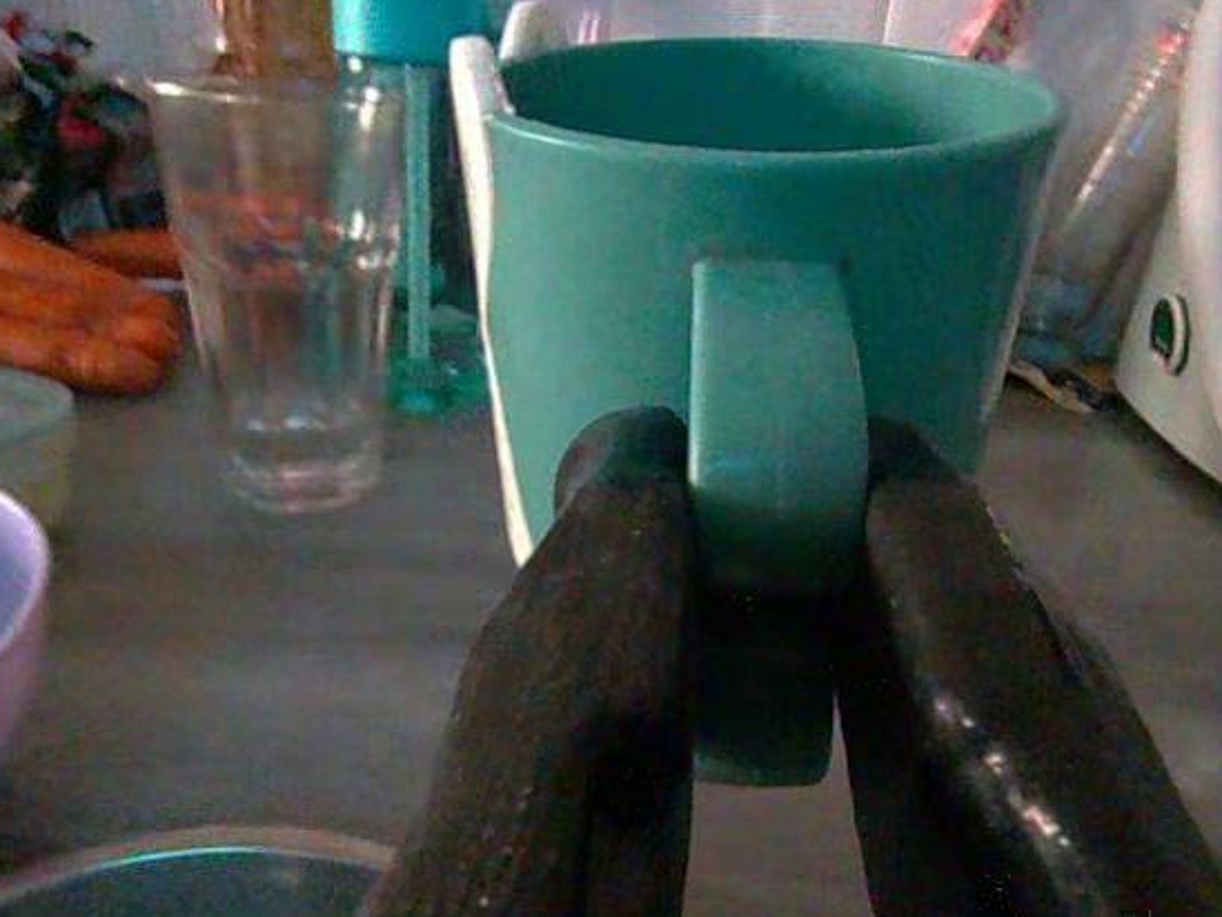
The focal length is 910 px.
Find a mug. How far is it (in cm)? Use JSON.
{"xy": [766, 239], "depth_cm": 9.3}
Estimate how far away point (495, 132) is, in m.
0.108
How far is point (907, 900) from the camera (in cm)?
6.5
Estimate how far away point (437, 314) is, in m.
0.399
